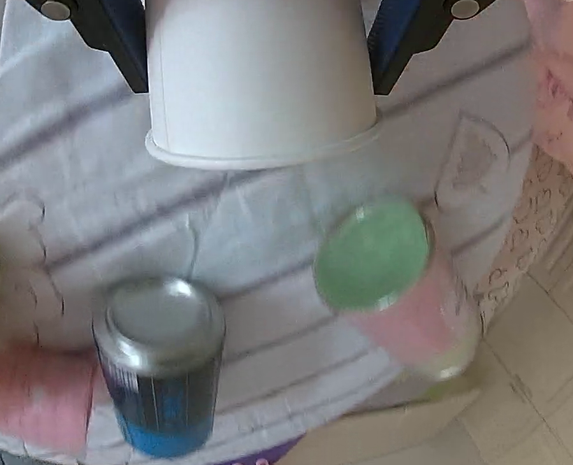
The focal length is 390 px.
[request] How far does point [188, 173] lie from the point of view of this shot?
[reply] 0.165 metres.
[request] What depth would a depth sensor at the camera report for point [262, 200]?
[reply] 0.185 metres.
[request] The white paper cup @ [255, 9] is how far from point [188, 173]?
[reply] 0.102 metres.
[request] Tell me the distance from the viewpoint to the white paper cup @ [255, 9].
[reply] 0.072 metres.
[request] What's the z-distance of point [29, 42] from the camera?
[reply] 0.108 metres.
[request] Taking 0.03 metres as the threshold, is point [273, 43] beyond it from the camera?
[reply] Yes.
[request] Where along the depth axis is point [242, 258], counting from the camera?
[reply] 0.203 metres.
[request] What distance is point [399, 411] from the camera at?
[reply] 1.145 metres.
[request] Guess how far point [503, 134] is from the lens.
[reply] 0.209 metres.
